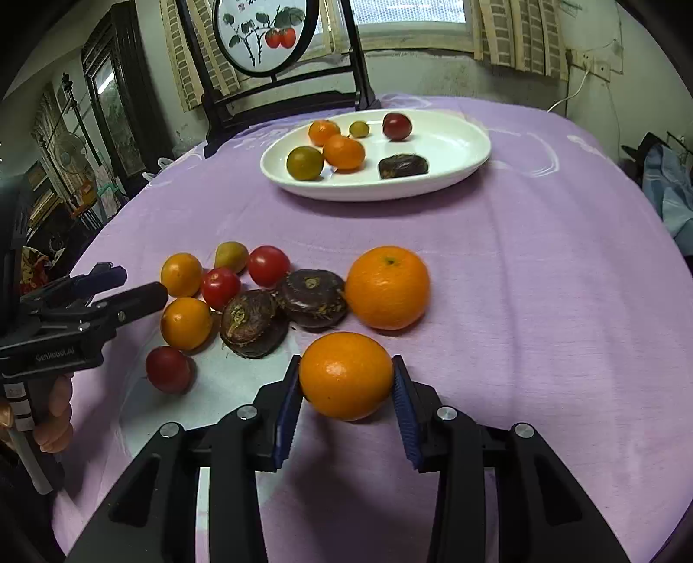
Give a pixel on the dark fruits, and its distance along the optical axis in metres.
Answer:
(254, 323), 0.141 metres

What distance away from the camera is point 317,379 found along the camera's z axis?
0.322 feet

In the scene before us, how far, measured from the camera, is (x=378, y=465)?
0.336 feet

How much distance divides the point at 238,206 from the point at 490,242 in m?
0.250

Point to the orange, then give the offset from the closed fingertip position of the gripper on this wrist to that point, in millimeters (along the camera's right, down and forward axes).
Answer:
[347, 376], offset (-1, -7, -33)

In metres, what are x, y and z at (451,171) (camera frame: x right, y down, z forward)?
(0.079, -0.095, 0.177)

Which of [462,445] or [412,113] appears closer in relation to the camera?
[462,445]

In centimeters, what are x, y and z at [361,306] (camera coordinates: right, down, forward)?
(0.7, 0.5, 13.3)

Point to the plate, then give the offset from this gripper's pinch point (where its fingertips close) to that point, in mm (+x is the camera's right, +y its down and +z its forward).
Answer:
(455,173), offset (82, -131, 51)

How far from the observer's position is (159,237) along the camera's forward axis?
0.269 m

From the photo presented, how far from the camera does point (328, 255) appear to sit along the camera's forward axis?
7.52 inches

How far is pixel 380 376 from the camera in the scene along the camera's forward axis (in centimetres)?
10.0

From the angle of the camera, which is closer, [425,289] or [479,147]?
[425,289]

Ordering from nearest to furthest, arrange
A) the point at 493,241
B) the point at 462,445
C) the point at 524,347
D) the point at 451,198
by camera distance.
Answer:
the point at 462,445, the point at 524,347, the point at 493,241, the point at 451,198

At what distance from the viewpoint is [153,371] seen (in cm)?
12.5

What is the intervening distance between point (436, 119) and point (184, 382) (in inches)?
15.72

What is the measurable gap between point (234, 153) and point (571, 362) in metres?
0.522

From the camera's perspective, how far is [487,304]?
0.469 ft

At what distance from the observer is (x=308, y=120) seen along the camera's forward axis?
17.12 inches

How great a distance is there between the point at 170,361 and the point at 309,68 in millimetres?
1182
